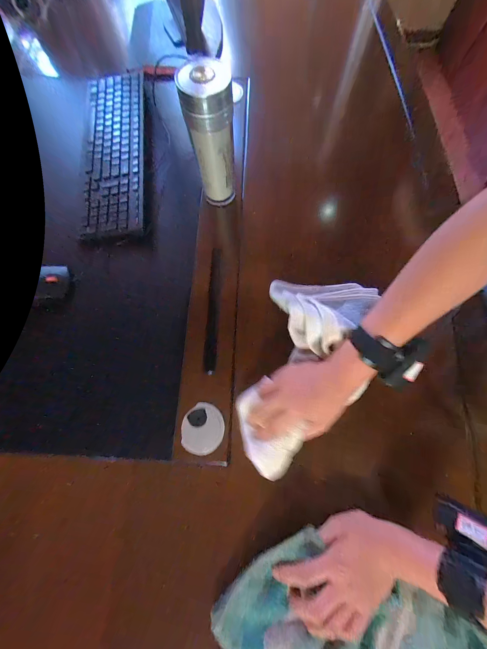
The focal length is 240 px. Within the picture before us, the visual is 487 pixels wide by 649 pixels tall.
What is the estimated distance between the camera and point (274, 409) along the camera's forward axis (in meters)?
0.314

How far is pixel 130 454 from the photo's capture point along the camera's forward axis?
1.178ft

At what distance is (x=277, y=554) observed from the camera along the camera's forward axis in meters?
0.291

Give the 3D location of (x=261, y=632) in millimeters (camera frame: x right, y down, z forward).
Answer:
(21, 357, 283)

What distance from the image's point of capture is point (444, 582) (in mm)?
248

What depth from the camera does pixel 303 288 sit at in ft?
1.307

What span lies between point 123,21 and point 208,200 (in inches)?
35.74

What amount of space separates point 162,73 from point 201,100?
426 millimetres

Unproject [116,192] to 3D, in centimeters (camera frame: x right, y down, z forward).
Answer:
(-23.7, -24.7, 45.6)

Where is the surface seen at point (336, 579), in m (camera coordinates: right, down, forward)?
(0.104, 0.287, 0.274)

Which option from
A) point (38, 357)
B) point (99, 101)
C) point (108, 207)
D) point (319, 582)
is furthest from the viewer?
point (99, 101)

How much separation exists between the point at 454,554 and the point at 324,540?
129mm

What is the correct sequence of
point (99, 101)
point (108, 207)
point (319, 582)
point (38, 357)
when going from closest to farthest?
point (319, 582) → point (38, 357) → point (108, 207) → point (99, 101)

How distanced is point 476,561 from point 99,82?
3.268 feet

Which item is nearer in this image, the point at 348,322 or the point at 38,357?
the point at 348,322

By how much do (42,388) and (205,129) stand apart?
1.401ft

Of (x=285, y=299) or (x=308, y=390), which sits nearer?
(x=308, y=390)

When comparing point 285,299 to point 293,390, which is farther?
point 285,299

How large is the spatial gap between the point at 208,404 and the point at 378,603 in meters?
0.299

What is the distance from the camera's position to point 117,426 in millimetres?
374

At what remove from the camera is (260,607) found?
0.951ft

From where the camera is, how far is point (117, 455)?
352 millimetres

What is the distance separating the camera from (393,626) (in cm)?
28.1
